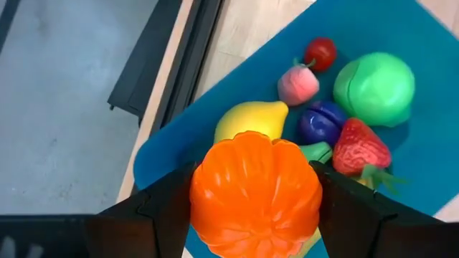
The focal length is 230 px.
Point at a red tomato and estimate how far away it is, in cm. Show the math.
Location: (320, 50)
Opposite edges: (310, 64), (332, 42)
Size in pixels = √((332 − 310)² + (64 − 42)²) = 31 px
True size ≈ 2.3 cm
Distance = focal length × true size ÷ size in pixels = 230 × 2.3 ÷ 31 = 17.1 cm
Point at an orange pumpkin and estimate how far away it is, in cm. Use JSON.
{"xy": [255, 192], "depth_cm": 7.4}
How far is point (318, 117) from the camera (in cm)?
15.7
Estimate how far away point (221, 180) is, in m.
0.077
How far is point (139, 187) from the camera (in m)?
0.125
